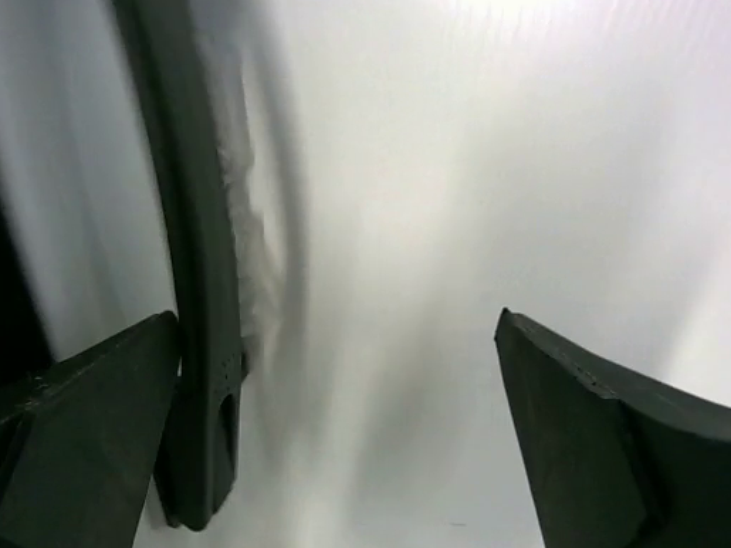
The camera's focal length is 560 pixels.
At what distance from the camera does the black seam strip @ (192, 200) appear?
[a] 0.210 m
[b] 0.338 m
[c] 0.081 m
[d] 0.130 m
-> [d]
Estimate how far from the lens the point at (447, 362) is.
[a] 0.435 m
[b] 0.058 m
[c] 0.113 m
[d] 0.222 m
-> [d]
Camera distance of the point at (691, 457)?
[a] 0.114 m
[b] 0.203 m
[c] 0.064 m
-> [c]
Identify the one closer to the camera: the point at (666, 61) or the point at (460, 499).
[a] the point at (460, 499)
[b] the point at (666, 61)
-> [b]
What's the distance from my viewpoint to the point at (392, 162)?
[a] 0.091 m
[b] 0.198 m
[c] 0.042 m
-> [b]
